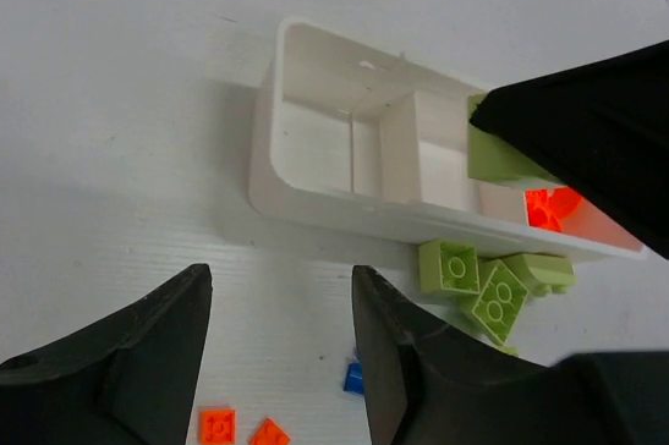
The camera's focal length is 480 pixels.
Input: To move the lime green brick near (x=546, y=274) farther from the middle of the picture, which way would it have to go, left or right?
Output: right
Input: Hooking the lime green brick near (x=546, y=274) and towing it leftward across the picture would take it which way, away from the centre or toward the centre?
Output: toward the centre
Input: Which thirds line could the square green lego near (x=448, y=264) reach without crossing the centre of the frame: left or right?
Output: right
